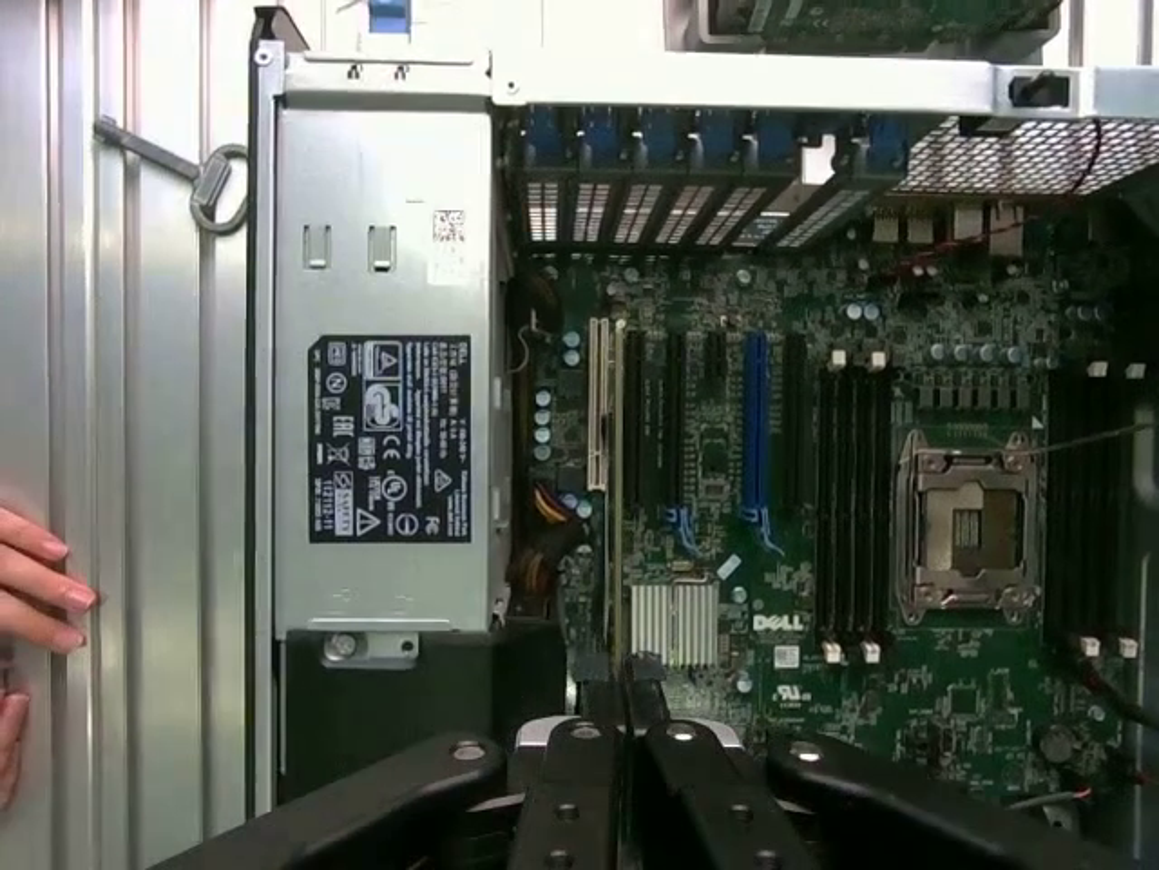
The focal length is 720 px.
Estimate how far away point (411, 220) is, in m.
0.220
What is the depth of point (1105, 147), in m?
0.285
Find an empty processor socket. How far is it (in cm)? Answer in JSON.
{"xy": [969, 524], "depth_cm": 37.3}
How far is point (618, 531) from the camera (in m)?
0.366
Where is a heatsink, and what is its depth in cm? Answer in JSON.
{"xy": [674, 622], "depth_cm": 36.3}
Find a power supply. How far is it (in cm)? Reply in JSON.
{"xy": [381, 435], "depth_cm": 22.0}
